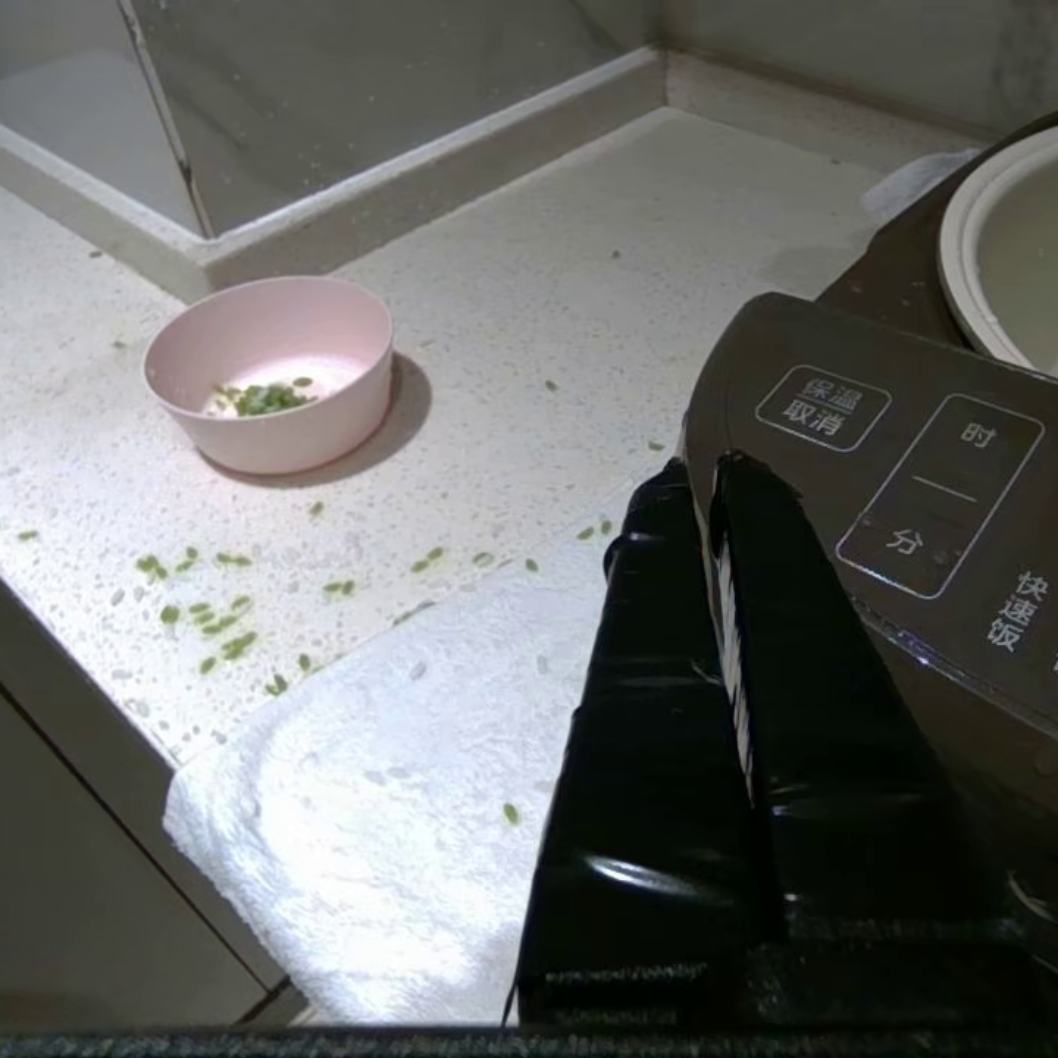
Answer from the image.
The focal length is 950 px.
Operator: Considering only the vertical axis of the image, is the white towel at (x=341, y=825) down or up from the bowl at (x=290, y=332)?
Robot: down
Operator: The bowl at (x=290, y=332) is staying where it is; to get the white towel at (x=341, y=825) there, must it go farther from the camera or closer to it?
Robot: farther
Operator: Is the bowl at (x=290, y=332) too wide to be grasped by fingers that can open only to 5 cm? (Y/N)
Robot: Y
